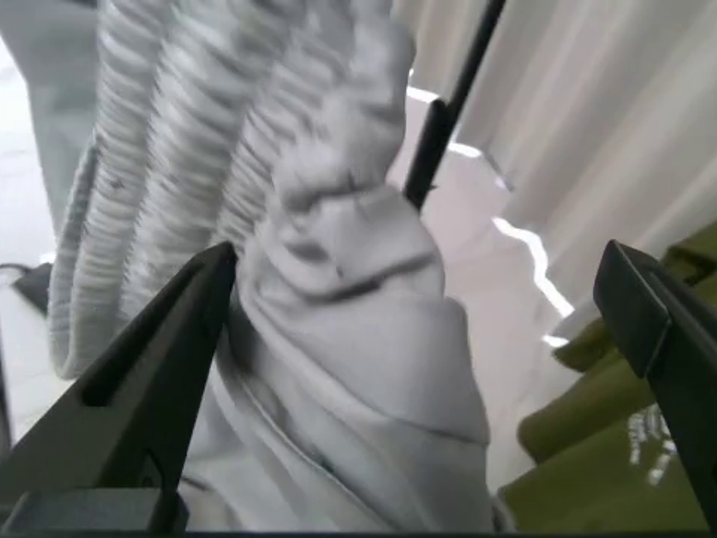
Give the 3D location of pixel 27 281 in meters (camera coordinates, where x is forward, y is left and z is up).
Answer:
(1.193, 0.799, -0.031)

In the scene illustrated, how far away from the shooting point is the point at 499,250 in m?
1.573

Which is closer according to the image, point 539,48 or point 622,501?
point 622,501

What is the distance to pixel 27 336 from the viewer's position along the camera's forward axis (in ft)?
3.743

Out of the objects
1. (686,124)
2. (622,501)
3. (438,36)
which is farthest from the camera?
(438,36)

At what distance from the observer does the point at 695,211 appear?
1.009 metres

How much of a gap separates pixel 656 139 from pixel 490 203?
0.647 meters

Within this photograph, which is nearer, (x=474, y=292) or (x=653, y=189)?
(x=653, y=189)

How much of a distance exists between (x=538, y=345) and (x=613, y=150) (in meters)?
0.579

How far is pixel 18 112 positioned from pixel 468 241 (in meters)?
1.447

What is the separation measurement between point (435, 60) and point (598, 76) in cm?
69.8

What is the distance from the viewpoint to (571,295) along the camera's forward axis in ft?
4.730

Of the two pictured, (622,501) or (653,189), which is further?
(653,189)

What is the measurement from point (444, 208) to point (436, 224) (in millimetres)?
96

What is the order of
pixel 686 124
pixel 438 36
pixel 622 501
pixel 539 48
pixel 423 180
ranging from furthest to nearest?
pixel 438 36
pixel 539 48
pixel 686 124
pixel 423 180
pixel 622 501

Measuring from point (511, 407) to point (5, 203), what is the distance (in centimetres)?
146.3

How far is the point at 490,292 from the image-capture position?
4.832 feet

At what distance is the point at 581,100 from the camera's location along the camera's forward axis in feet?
3.958

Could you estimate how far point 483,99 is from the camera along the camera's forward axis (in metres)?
1.584

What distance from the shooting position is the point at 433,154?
748 millimetres

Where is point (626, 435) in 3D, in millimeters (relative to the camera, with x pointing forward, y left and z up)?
(478, -276, -171)

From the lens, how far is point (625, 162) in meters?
1.169

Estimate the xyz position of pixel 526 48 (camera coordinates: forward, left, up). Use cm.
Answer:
(136.3, -48.8, 63.8)
